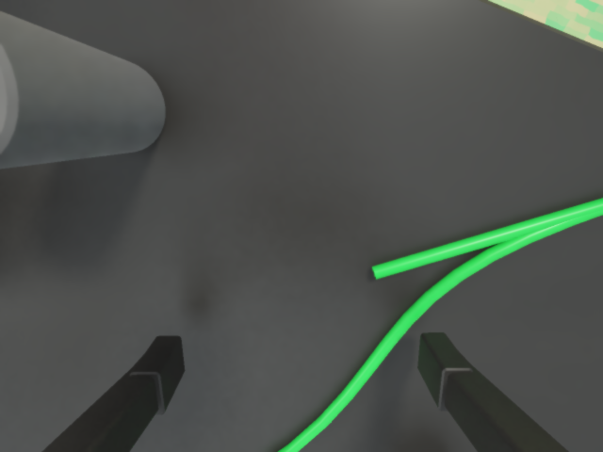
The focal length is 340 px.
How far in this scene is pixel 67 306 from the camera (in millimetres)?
144

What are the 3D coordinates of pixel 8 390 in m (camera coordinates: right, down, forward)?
(-0.133, 0.075, 0.156)

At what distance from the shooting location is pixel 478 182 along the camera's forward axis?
12.9 centimetres

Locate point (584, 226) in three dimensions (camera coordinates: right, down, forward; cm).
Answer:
(11.0, 0.0, 13.3)

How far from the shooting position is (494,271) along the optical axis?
0.138m

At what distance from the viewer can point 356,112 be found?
0.402 feet

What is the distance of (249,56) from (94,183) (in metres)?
0.075

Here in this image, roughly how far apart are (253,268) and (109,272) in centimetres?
5.9

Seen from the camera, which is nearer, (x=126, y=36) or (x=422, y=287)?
(x=126, y=36)

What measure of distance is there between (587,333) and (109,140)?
0.637 feet

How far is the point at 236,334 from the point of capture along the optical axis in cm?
14.7

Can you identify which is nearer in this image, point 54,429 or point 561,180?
point 561,180

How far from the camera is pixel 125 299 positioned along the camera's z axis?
0.143 metres

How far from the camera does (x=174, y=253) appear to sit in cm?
13.8

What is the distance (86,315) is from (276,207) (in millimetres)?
94

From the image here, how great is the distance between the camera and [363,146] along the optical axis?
0.126 meters

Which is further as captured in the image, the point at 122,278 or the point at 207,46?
the point at 122,278
